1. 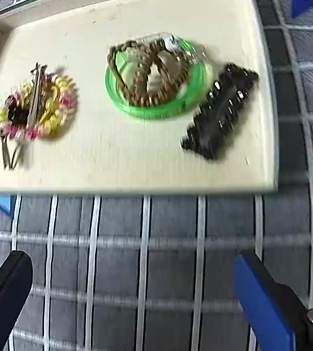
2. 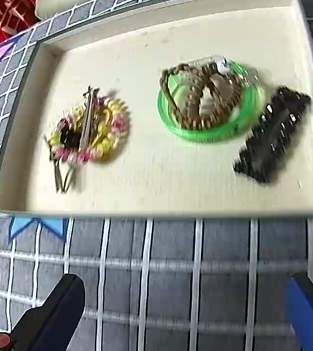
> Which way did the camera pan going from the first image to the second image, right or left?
left
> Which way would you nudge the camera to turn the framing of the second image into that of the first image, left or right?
right
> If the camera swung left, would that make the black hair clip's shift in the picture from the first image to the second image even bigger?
yes
